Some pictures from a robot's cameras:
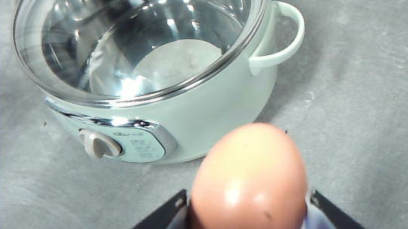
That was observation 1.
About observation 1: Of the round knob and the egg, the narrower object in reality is the round knob.
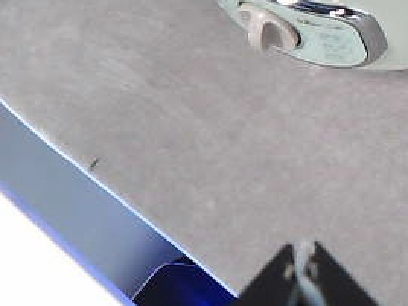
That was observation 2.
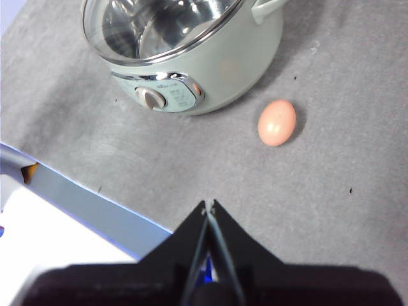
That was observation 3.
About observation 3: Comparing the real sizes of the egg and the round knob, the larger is the egg.
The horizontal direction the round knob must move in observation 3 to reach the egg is right.
